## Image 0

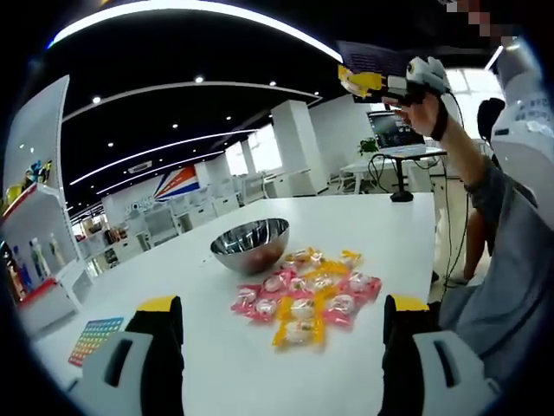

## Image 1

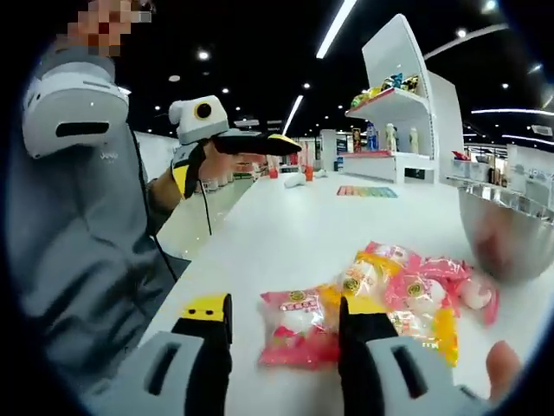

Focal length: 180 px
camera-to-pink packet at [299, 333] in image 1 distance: 0.3 feet
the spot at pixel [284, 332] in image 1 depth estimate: 0.3 feet
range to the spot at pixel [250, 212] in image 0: 3.6 feet
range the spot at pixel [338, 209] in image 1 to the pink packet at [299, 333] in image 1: 1.1 feet
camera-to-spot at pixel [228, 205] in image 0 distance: 8.8 feet
